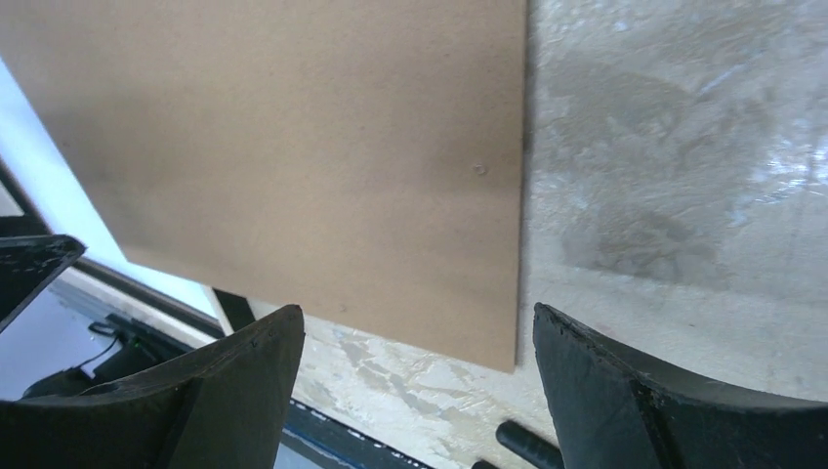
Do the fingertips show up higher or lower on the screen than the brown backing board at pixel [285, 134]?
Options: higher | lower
lower
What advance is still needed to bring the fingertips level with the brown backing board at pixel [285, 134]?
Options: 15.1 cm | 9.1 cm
9.1 cm
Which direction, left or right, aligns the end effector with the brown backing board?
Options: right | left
left
